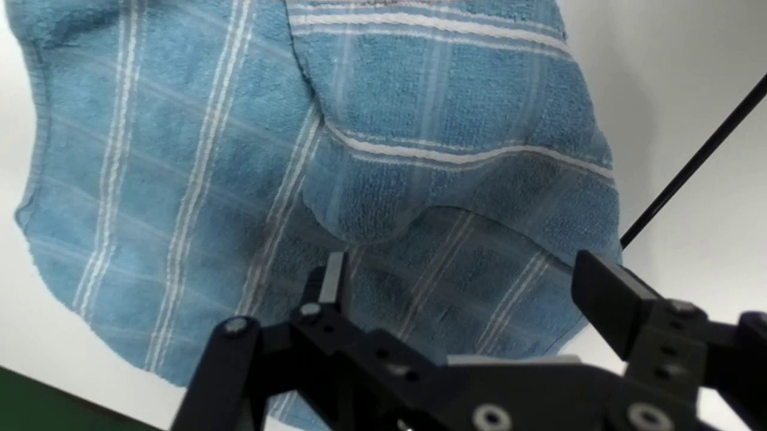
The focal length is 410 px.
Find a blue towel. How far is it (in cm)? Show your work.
Pixel: (240, 179)
Endpoints: (23, 193), (618, 193)
Apparent span = 618 − 23 = 595 px
Real span ≈ 38.9 cm
Distance = focal length × real span / apparent span = 410 × 38.9 / 595 = 26.8 cm
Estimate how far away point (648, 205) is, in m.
0.254
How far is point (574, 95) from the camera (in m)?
0.201
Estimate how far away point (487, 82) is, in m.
0.185
